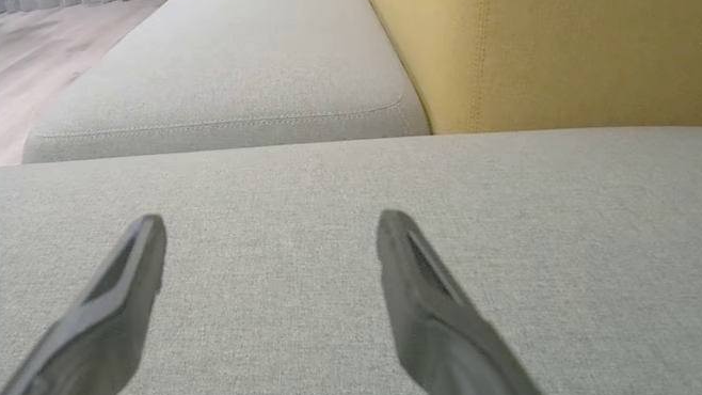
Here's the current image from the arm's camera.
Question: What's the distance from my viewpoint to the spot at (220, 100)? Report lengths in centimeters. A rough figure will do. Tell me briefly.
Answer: About 67 centimetres.

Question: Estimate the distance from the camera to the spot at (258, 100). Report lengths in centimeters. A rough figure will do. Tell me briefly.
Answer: About 67 centimetres from the camera.

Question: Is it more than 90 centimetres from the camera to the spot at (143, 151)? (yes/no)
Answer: No.

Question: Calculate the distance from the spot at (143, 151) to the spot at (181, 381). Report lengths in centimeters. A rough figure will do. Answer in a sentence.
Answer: It comes to 47 centimetres.

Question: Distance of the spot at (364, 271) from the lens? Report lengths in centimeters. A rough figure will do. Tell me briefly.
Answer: Roughly 31 centimetres from the viewpoint.

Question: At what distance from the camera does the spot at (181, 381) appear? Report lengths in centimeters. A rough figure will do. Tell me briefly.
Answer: Maybe 25 centimetres.

